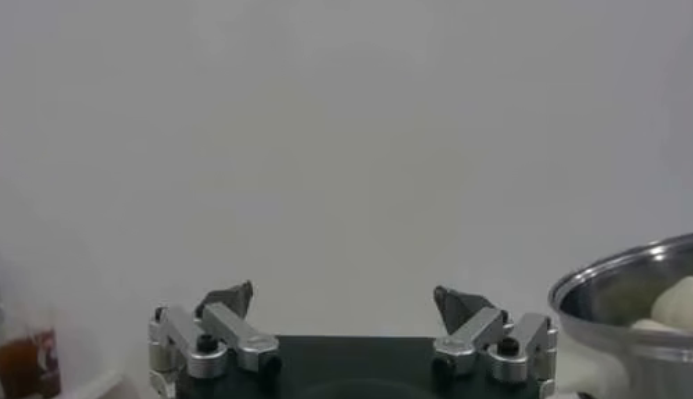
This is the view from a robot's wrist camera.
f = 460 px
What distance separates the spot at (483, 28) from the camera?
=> 66.6 centimetres
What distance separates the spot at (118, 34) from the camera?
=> 67.1 centimetres
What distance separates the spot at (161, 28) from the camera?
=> 66.9 centimetres
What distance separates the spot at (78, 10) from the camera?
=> 67.0 centimetres
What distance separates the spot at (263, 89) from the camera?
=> 67.1 centimetres
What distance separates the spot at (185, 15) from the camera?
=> 66.7 centimetres
